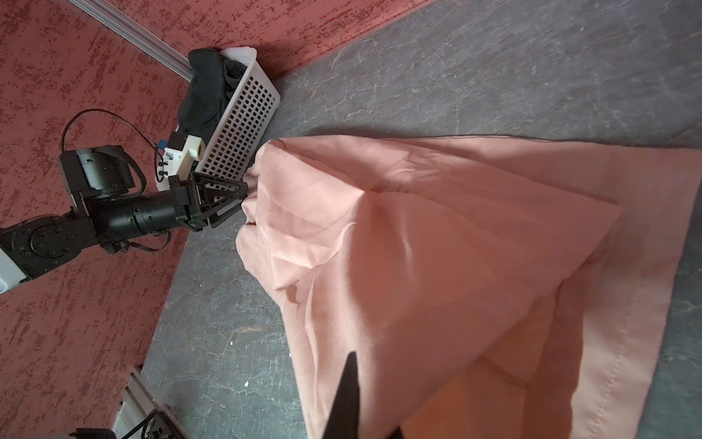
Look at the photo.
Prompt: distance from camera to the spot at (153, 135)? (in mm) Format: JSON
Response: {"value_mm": 730}

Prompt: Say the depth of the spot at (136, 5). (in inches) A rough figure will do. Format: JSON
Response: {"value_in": 24}

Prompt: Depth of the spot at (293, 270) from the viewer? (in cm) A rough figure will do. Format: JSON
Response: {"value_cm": 37}

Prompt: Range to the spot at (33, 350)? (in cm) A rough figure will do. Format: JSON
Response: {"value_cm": 58}

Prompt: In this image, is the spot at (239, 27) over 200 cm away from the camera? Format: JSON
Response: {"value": false}

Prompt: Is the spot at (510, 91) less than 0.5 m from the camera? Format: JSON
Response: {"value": true}

